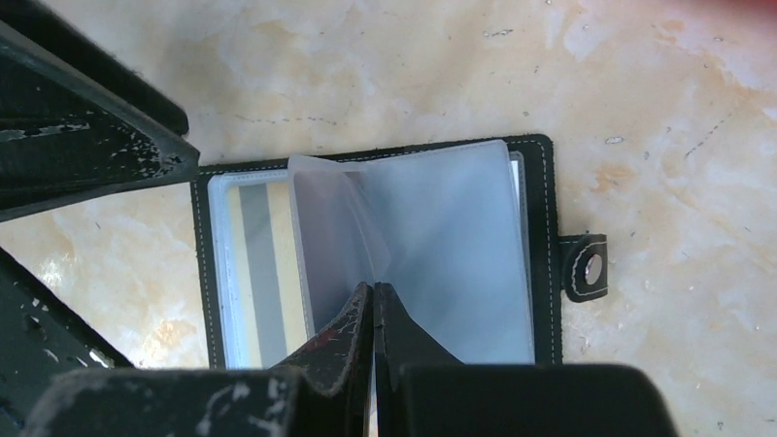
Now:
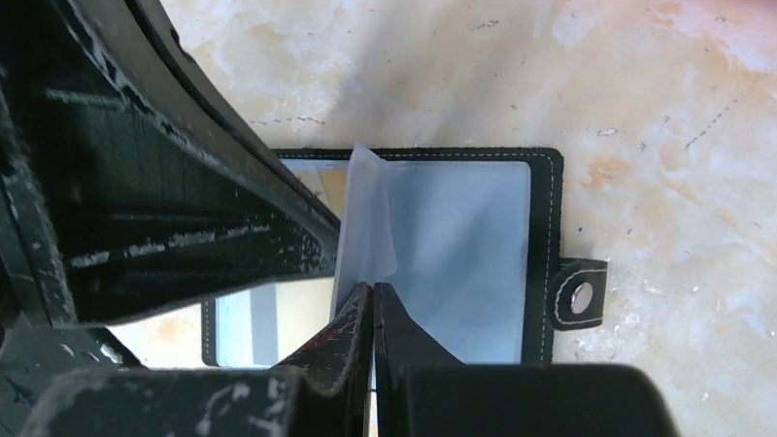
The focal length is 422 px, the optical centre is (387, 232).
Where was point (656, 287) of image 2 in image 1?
[656, 286]
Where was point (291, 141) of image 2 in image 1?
[301, 141]
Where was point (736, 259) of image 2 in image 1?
[728, 260]
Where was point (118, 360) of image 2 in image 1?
[109, 365]
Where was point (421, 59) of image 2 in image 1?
[435, 64]
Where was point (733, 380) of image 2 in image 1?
[723, 370]
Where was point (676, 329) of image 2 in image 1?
[673, 325]
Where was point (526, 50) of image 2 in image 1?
[539, 59]
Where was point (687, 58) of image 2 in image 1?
[688, 73]
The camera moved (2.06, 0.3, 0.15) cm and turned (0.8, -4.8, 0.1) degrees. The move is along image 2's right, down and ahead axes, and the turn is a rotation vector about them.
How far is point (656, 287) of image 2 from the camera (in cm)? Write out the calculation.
In image 1: (656, 286)
Lens distortion: small
Corrected for the turn = (656, 286) rotated by (-0.8, 4.8, -0.1) degrees = (709, 295)
Parallax in x = 709 − 656 = 53 px
Pixels from centre = 709 − 387 = 322 px
Depth = (focal length × move right − pixels from centre × move ahead) ÷ parallax = (422 × 2.06 − 322 × 0.15) ÷ 53 = (869.32 − 48.3) ÷ 53 = 821.02 ÷ 53 = 15.5 cm
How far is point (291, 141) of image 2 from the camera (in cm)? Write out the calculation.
In image 1: (301, 141)
Lens distortion: small
Corrected for the turn = (301, 141) rotated by (-0.8, 4.8, -0.1) degrees = (337, 148)
Parallax in x = 337 − 291 = 46 px
Pixels from centre = 337 − 387 = -50 px
Depth = (focal length × move right − pixels from centre × move ahead) ÷ parallax = (422 × 2.06 − (-50) × 0.15) ÷ 46 = (869.32 − (-7.5)) ÷ 46 = 876.82 ÷ 46 = 19.1 cm
